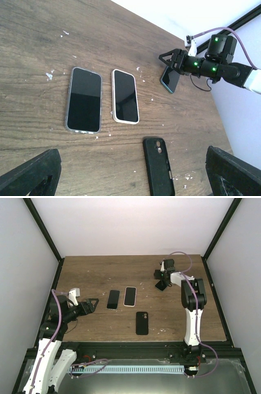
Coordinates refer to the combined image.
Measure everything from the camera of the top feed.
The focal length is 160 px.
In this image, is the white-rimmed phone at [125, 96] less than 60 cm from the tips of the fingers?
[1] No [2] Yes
[2]
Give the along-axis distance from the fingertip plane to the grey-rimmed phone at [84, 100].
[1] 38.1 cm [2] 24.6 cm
[2]
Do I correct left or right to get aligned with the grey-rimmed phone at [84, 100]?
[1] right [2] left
[2]
